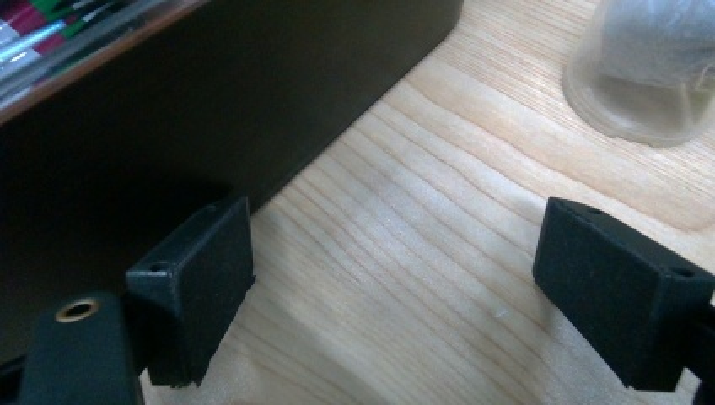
Q1. the surface at column 660, row 115 further from lens than the surface at column 198, row 108
1: No
2: Yes
A1. 2

Q2. What's the range from the camera to the surface at column 32, row 259?
1: 0.029 m
2: 0.060 m
3: 0.124 m
4: 0.014 m
A2. 2

Q3. Do you think the surface at column 562, row 124 or the surface at column 577, row 264 is closer to the camera?
1: the surface at column 577, row 264
2: the surface at column 562, row 124
A3. 1

Q4. closer to camera: the surface at column 631, row 309 or the surface at column 609, row 61?
1: the surface at column 609, row 61
2: the surface at column 631, row 309
A4. 2

Q5. Please compute the straight-line distance between the surface at column 609, row 61 and the surface at column 32, row 259.
1: 0.244 m
2: 0.156 m
A5. 2

